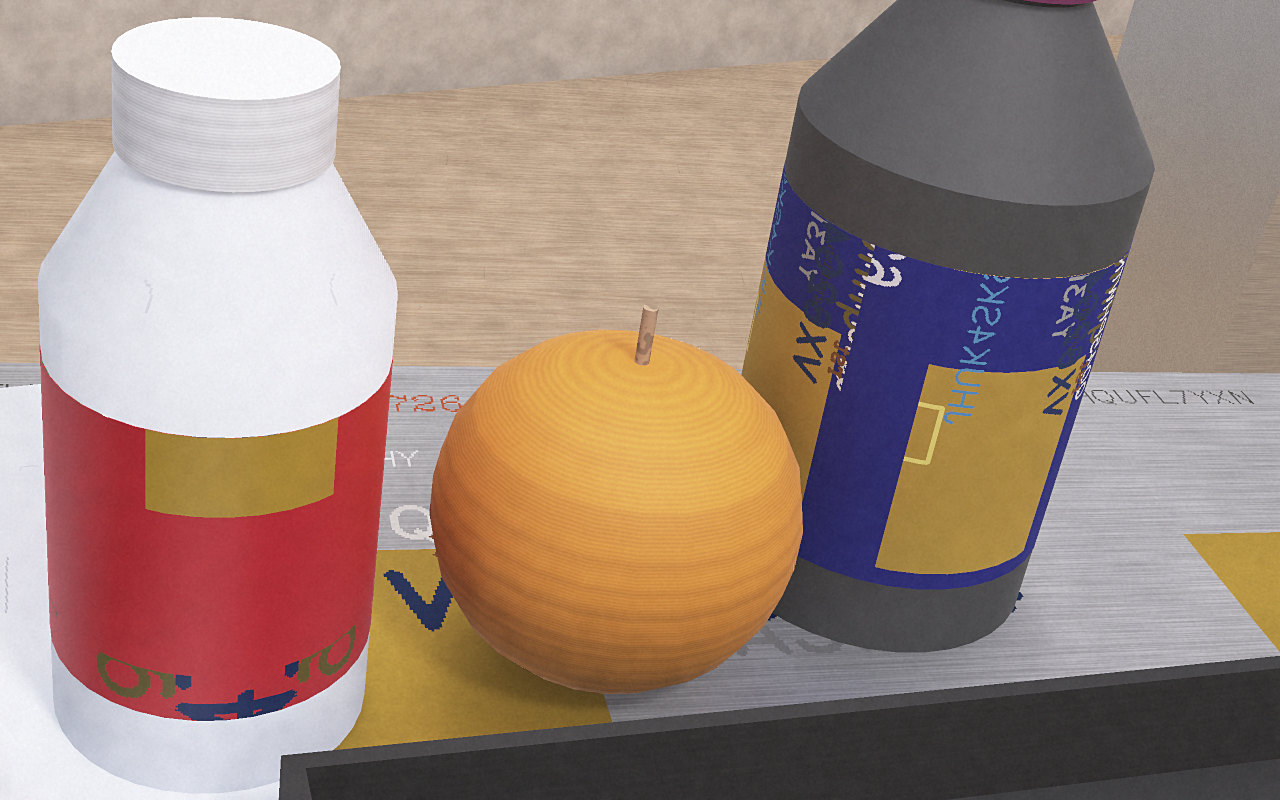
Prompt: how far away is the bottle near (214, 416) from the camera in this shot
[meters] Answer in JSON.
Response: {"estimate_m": 0.2}

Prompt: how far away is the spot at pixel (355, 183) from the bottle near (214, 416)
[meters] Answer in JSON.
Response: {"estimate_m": 2.5}

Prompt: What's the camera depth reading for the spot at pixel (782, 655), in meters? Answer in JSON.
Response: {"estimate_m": 0.3}

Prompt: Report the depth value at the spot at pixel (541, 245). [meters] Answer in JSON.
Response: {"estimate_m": 2.6}

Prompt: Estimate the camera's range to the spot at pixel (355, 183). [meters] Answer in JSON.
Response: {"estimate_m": 2.6}

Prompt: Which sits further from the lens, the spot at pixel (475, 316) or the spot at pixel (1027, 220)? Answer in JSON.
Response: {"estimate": "spot at pixel (475, 316)"}

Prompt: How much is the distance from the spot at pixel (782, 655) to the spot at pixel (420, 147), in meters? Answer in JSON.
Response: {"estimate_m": 2.6}

